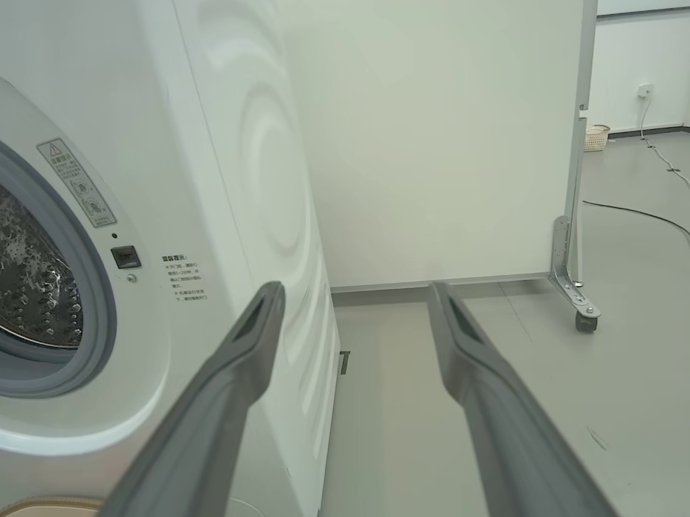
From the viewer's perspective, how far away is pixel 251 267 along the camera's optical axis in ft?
1.230

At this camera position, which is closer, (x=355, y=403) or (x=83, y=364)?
(x=83, y=364)

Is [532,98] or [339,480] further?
[532,98]

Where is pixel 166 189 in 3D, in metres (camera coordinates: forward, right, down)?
(0.288, -0.140, -0.054)

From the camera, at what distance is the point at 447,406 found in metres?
0.705

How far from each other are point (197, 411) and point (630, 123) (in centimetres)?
361.3

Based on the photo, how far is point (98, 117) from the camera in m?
0.274

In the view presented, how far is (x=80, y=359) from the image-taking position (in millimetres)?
378

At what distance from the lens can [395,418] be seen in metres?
0.695

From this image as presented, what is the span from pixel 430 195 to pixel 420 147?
0.380 ft

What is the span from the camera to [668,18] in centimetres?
248.1

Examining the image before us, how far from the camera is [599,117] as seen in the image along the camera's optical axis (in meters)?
2.766

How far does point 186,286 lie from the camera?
0.317 meters

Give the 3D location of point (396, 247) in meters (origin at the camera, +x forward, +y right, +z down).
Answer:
(0.971, 0.131, -0.029)

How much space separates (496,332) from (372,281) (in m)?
0.344

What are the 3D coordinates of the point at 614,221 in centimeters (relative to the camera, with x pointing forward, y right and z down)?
(139.0, 101.3, -13.9)

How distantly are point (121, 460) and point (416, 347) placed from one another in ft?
2.129

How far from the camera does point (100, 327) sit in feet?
1.179

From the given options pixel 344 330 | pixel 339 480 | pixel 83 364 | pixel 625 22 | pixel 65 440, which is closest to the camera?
pixel 83 364

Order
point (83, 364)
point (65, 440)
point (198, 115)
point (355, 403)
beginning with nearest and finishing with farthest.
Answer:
point (198, 115) < point (83, 364) < point (65, 440) < point (355, 403)

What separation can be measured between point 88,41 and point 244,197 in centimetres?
17.0

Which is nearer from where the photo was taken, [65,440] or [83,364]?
[83,364]

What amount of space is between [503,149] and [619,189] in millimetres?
1318
